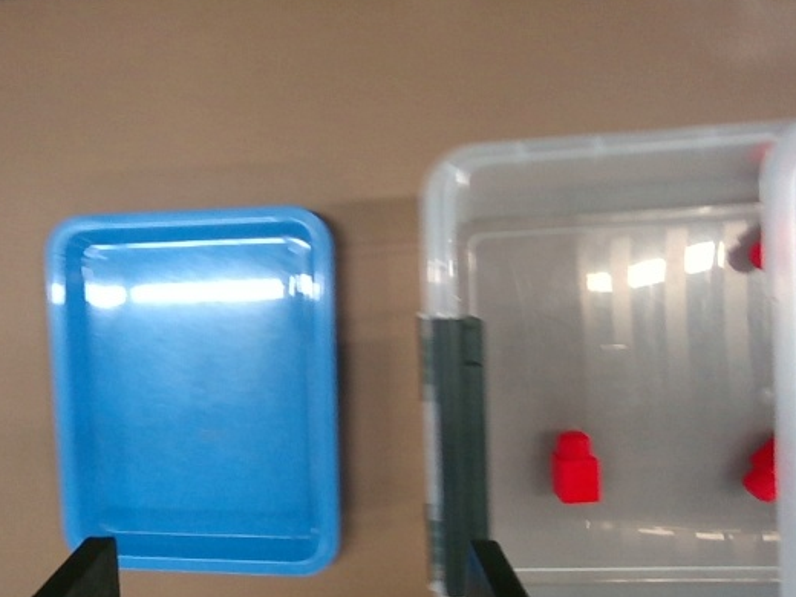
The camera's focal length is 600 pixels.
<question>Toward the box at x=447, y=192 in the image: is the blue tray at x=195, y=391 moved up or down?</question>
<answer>up</answer>
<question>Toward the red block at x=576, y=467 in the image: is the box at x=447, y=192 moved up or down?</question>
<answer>down</answer>
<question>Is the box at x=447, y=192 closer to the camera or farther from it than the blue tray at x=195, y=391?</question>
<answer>closer</answer>
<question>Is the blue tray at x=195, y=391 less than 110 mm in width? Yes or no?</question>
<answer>no</answer>
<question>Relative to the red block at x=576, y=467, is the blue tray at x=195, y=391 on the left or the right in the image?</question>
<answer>left</answer>
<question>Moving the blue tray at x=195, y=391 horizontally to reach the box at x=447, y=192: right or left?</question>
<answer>right</answer>
